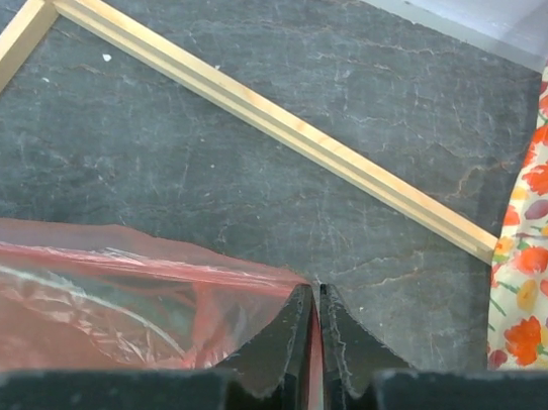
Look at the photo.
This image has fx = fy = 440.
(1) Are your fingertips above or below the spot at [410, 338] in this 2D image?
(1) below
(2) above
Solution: 2
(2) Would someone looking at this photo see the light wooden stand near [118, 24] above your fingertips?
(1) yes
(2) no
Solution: 1
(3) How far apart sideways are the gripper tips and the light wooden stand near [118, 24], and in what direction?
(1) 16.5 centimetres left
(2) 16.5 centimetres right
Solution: 1
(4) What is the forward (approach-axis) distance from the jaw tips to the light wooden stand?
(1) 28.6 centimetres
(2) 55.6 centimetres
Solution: 1
